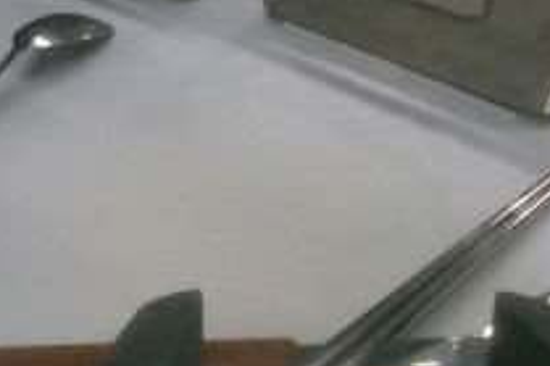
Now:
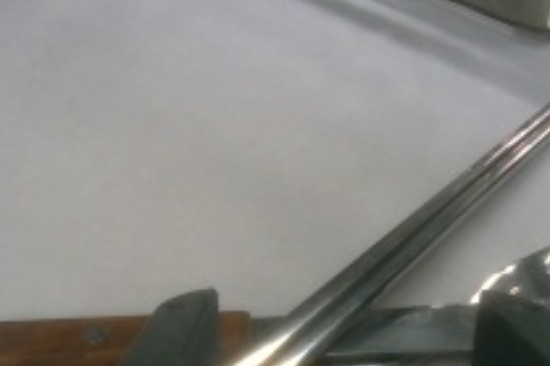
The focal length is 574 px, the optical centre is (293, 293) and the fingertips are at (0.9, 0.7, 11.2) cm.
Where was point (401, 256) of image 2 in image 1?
[422, 295]
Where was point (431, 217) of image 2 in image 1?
[447, 266]
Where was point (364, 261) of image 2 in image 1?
[391, 300]
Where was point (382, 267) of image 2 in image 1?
[407, 304]
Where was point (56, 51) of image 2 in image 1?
[129, 128]
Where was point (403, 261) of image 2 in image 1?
[425, 299]
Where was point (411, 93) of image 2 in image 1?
[431, 165]
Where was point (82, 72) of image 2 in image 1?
[151, 145]
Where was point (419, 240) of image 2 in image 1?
[438, 284]
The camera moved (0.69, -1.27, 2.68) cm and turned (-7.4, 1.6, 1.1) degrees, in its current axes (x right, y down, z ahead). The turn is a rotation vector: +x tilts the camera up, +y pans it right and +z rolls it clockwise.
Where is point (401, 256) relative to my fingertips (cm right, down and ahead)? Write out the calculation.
Match in image 1: (422, 295)
Lens distortion: small
Corrected for the turn = (422, 295) rotated by (7.4, -1.6, -1.1) degrees = (406, 218)
Parallax in y = 218 - 256 = -38 px
Pixels from centre = 218 - 293 = -75 px
Depth = (focal length · move down - pixels from centre · move ahead) / parallax = (574 · (-1.27) - (-75) · 2.68) / (-38) = (-728.98 - (-201)) / (-38) = -527.98 / (-38) = 13.9 cm
Right of the camera = (x - centre x) · depth / focal length = (401 - 293) · 13.9 / 574 = 2.6 cm
Down from the camera = (y - centre y) · depth / focal length = (256 - 293) · 13.9 / 574 = -0.9 cm
From the fingertips = (right, down, depth) - fingertips = (2.6, -0.9, 13.9) - (0.9, 0.7, 11.2) = (1.7, -1.6, 2.7) cm
Between the fingers? no
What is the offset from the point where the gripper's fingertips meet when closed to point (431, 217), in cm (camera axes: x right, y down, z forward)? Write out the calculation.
Match in image 1: (447, 266)
Lens distortion: small
Corrected for the turn = (447, 266) rotated by (7.4, -1.6, -1.1) degrees = (431, 188)
Parallax in y = 188 - 217 = -29 px
Pixels from centre = 188 - 293 = -105 px
Depth = (focal length · move down - pixels from centre · move ahead) / parallax = (574 · (-1.27) - (-105) · 2.68) / (-29) = (-728.98 - (-281.4)) / (-29) = -447.58 / (-29) = 15.4 cm
Right of the camera = (x - centre x) · depth / focal length = (431 - 293) · 15.4 / 574 = 3.7 cm
Down from the camera = (y - centre y) · depth / focal length = (217 - 293) · 15.4 / 574 = -2.0 cm
From the fingertips = (right, down, depth) - fingertips = (3.7, -2.0, 15.4) - (0.9, 0.7, 11.2) = (2.8, -2.7, 4.2) cm
Between the fingers? no
